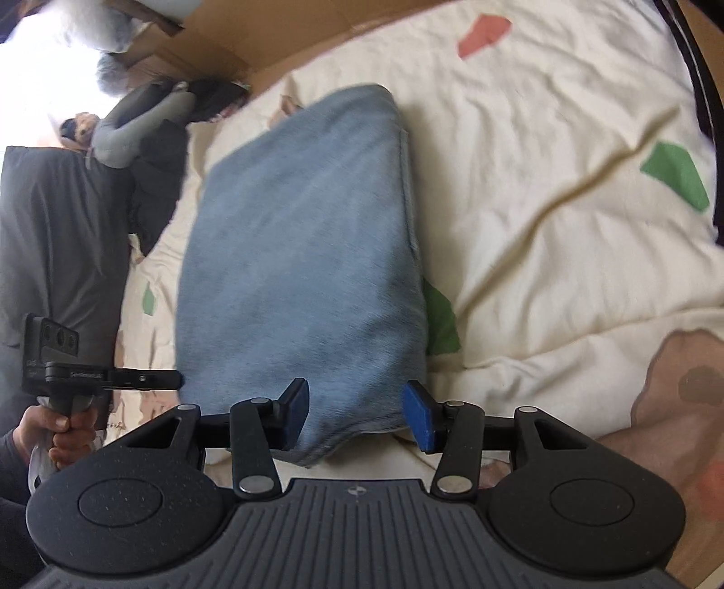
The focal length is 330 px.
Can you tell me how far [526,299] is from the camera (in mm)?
183

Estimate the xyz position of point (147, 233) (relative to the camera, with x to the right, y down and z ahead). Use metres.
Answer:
(-0.432, -0.148, 0.591)

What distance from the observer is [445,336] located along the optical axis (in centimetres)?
20.9

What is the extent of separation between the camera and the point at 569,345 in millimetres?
158

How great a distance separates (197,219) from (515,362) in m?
0.340

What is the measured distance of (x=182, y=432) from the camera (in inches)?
2.75

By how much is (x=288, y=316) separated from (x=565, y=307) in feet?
0.588

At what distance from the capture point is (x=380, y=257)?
0.656ft

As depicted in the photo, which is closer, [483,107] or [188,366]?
[483,107]

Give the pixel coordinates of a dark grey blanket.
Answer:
(54, 236)

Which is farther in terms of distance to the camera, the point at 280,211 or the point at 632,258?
the point at 280,211

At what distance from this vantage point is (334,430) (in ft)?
0.611

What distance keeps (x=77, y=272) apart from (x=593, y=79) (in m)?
0.963

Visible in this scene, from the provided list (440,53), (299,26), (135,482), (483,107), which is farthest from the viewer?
(299,26)

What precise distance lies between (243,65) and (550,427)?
2.727 feet

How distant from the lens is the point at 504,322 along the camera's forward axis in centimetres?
18.9

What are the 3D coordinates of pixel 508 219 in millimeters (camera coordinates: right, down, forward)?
(99, -55, 198)

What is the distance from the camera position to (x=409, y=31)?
0.309m
